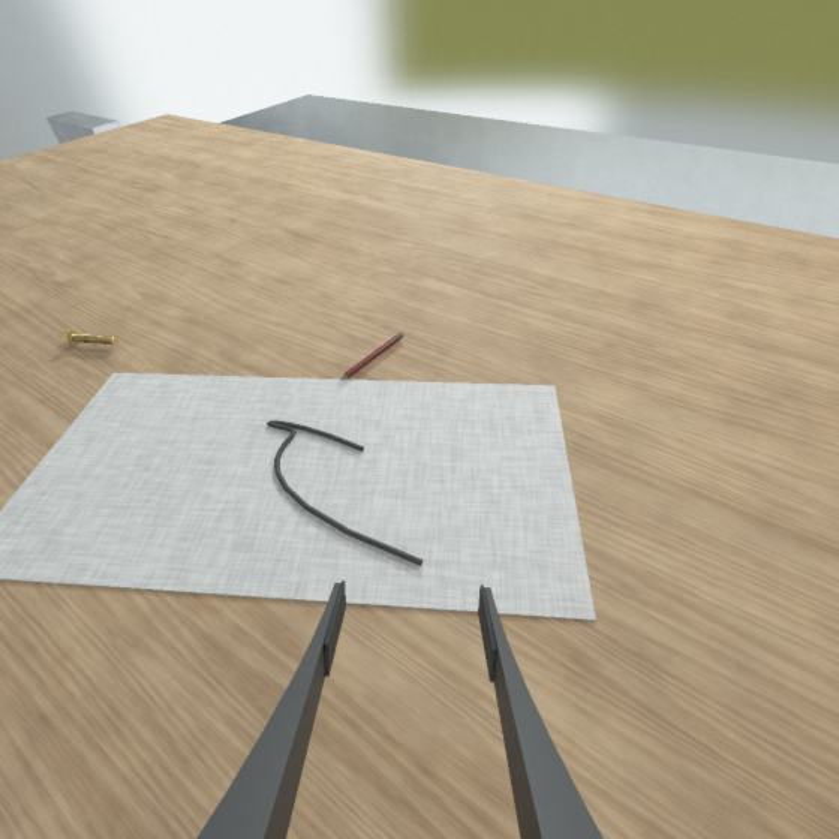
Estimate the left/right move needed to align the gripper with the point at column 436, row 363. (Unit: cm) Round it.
Something like 2 cm right.

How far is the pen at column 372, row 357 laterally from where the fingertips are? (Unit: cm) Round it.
Close to 5 cm left.

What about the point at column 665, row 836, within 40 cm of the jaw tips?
yes

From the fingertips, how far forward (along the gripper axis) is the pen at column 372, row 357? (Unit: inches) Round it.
Looks like 15 in.

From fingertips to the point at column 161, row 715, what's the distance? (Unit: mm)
Something like 230 mm.

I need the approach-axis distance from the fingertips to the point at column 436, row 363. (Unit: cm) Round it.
Close to 37 cm.

